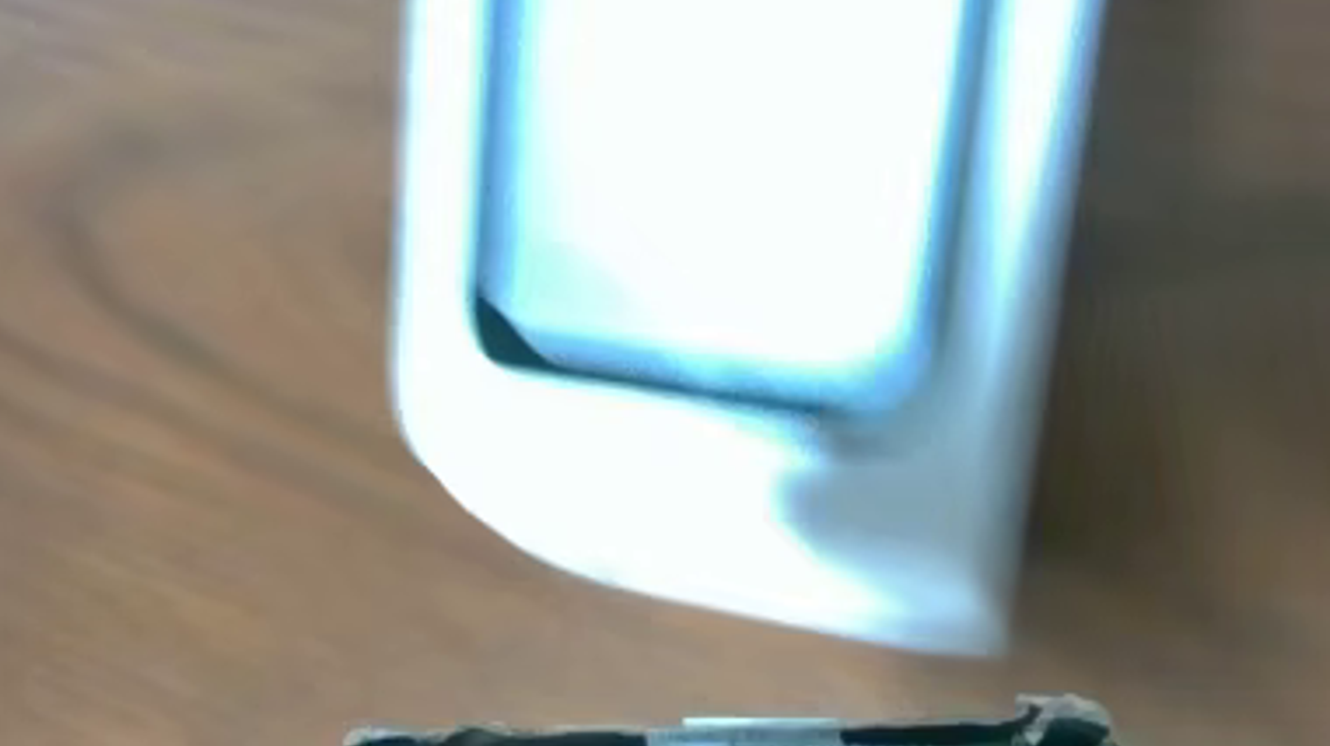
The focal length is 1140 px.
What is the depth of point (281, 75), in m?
0.270
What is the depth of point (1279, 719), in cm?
18.3
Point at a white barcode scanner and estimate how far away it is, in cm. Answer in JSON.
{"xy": [750, 43], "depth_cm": 14.1}
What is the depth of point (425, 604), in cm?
23.3
